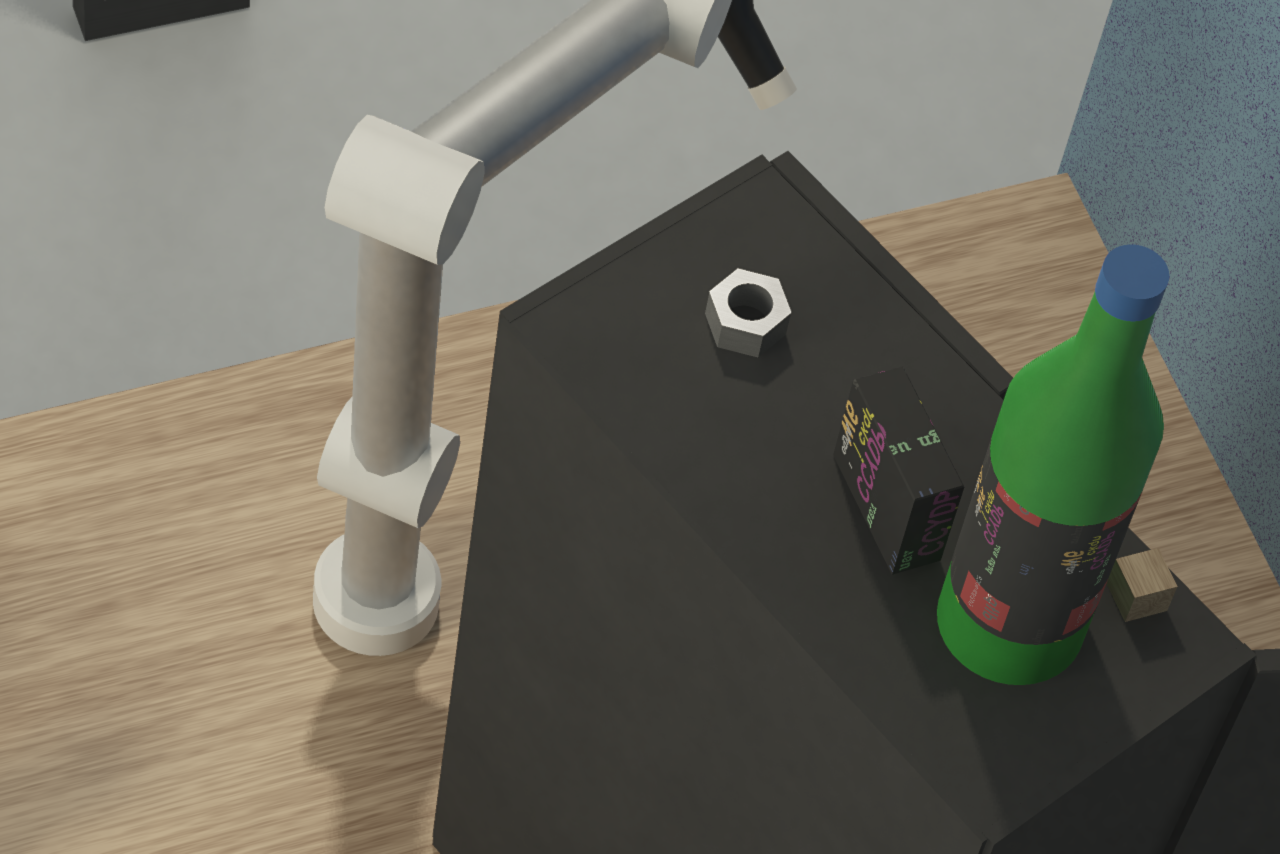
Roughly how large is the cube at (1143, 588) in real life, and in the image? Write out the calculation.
True size ≈ 3.3 cm
Opposite edges: (1128, 556), (1155, 613)
Apparent size = √((1155 - 1128)² + (613 - 556)²) = 63 px
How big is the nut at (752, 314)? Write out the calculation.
True size ≈ 4.4 cm
Opposite edges: (707, 303), (788, 323)
Apparent size = √((788 - 707)² + (323 - 303)²) = 83 px
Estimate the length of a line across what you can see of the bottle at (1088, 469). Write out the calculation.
True size ≈ 7.5 cm
Opposite edges: (991, 437), (1143, 488)
Apparent size = √((1143 - 991)² + (488 - 437)²) = 160 px
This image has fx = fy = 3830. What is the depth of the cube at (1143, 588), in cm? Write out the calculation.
Distance = focal length · true size / apparent size = 3830 · 3.3 / 63 = 200.6 cm
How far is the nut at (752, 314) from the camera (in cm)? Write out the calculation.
Distance = focal length · true size / apparent size = 3830 · 4.4 / 83 = 203.0 cm
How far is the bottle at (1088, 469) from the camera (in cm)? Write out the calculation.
Distance = focal length · true size / apparent size = 3830 · 7.5 / 160 = 179.5 cm
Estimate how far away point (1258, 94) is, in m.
2.544
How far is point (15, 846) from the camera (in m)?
2.475
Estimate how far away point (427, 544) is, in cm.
263.6
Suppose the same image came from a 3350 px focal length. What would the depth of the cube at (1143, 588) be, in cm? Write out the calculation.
Distance = focal length · true size / apparent size = 3350 · 3.3 / 63 = 175.5 cm
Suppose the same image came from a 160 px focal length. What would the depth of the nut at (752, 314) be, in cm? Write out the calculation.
Distance = focal length · true size / apparent size = 160 · 4.4 / 83 = 8.5 cm
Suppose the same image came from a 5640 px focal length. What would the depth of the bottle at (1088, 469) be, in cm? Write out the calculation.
Distance = focal length · true size / apparent size = 5640 · 7.5 / 160 = 264.4 cm
